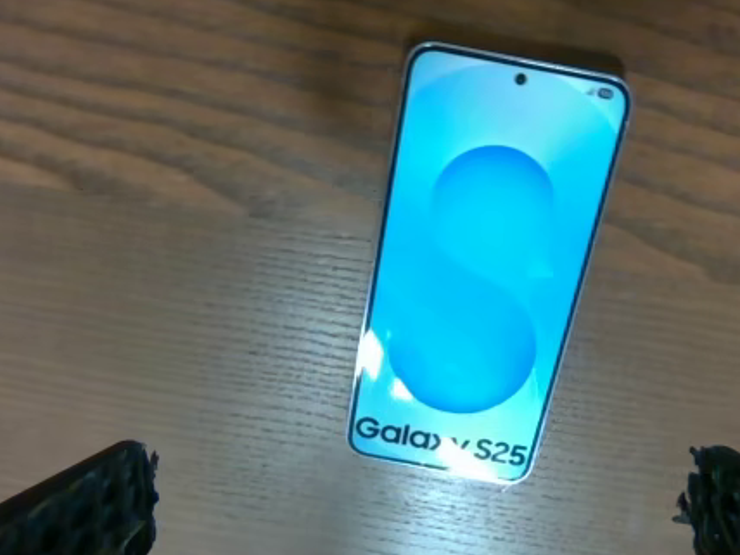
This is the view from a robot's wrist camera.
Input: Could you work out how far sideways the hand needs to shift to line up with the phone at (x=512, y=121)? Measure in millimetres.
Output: 29 millimetres to the right.
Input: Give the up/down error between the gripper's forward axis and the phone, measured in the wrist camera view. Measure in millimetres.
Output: 40 millimetres up.
